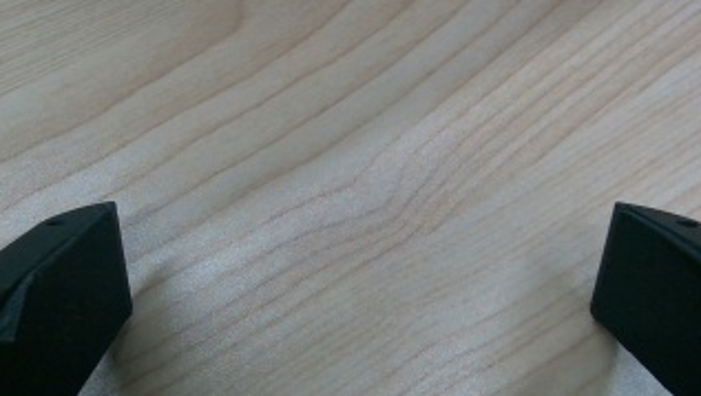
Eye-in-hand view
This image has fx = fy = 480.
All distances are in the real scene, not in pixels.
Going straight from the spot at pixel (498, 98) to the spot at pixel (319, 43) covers six centimetres.
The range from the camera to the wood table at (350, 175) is fifteen centimetres.
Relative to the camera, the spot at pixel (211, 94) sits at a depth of fifteen centimetres.
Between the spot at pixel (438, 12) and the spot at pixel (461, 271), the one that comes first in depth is the spot at pixel (461, 271).
